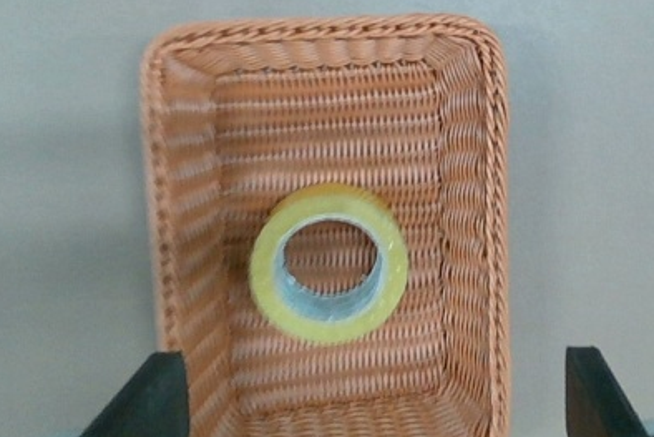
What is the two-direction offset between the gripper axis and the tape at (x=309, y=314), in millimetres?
66 to the left and 111 down

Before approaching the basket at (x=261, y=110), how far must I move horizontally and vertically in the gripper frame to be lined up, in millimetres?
105 to the left and 34 up

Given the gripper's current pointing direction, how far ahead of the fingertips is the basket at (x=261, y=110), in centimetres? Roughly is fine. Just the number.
33

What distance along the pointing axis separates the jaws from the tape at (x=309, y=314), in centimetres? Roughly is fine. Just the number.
29

